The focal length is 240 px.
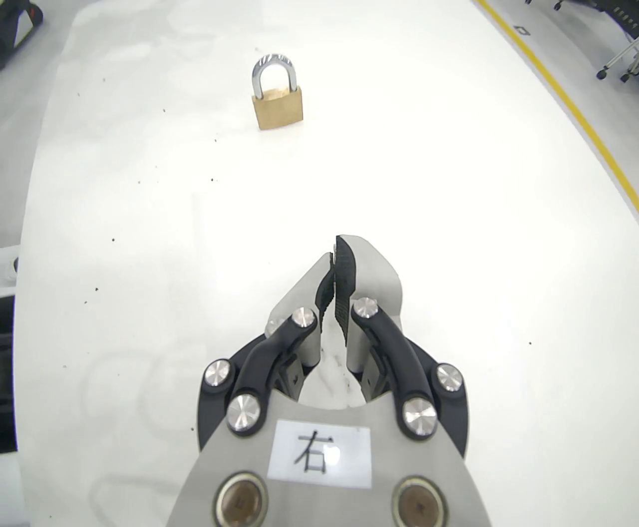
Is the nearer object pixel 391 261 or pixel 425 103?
pixel 391 261

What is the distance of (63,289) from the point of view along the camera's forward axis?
176mm

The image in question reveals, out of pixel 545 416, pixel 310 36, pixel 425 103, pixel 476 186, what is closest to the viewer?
pixel 545 416

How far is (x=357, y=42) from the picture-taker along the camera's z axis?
28.3 centimetres

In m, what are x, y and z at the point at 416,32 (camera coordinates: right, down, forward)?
(0.129, -0.285, 0.294)

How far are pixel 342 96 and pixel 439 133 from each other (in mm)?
108

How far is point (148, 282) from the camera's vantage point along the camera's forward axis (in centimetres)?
17.9

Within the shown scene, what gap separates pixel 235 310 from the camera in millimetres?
173

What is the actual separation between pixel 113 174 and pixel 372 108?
26.2cm

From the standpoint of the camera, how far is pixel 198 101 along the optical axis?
24.3 centimetres

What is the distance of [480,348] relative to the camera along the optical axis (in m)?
0.17

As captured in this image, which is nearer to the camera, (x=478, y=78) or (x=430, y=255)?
(x=430, y=255)

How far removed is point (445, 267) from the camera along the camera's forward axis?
0.616 ft

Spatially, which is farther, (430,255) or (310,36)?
(310,36)

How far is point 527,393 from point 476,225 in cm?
13.3

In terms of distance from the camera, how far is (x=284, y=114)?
22.2 cm

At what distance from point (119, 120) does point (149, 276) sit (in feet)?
0.60

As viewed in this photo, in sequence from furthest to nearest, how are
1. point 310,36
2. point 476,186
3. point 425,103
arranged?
point 310,36 > point 425,103 > point 476,186

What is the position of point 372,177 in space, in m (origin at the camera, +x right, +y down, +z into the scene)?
(0.049, -0.066, 0.216)

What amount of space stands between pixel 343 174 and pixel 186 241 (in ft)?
0.48

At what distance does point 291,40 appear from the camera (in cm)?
28.0

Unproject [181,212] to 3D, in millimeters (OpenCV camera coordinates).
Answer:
(-116, -32, 199)

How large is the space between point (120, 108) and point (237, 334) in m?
0.27
